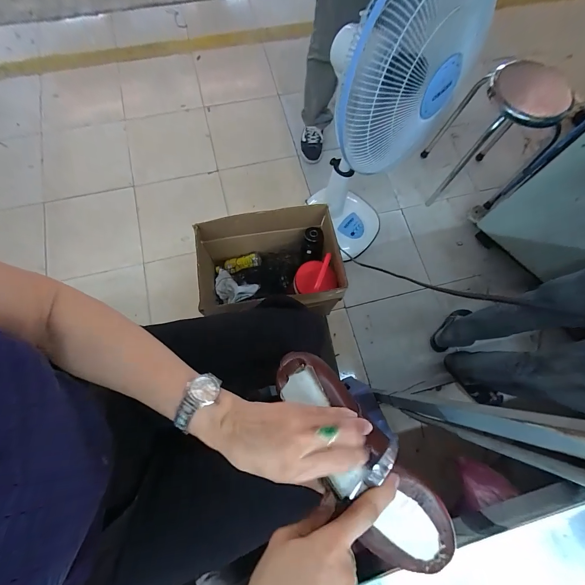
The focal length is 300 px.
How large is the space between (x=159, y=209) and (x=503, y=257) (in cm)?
160.5

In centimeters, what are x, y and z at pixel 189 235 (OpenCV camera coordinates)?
(-46.6, -25.6, 133.2)

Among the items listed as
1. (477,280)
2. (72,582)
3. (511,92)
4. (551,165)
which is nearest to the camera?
(72,582)

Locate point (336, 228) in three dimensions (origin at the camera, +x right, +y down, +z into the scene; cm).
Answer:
(18.9, -27.5, 128.8)

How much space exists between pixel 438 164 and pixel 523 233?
567mm

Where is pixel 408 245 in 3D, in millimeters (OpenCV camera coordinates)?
(555, -225, 1421)

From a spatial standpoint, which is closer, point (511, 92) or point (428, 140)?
point (511, 92)

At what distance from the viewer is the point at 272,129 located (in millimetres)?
1523

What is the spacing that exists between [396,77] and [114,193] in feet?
4.465

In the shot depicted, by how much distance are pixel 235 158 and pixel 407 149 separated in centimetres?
95.8

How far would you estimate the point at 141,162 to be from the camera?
148.2cm

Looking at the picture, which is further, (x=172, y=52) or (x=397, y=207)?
(x=172, y=52)

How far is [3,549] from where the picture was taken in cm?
14.3

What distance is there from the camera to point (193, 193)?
1.439 m

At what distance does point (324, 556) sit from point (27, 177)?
1.837 metres

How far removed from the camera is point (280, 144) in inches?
58.85

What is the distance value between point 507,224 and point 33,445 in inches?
58.63

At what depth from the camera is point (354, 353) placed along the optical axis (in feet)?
4.035

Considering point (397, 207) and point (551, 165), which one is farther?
point (397, 207)

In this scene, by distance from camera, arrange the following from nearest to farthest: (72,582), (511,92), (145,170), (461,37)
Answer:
1. (72,582)
2. (461,37)
3. (511,92)
4. (145,170)

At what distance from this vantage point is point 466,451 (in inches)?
40.55

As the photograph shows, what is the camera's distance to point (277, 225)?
105.9 centimetres

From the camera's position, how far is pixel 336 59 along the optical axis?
0.788 metres
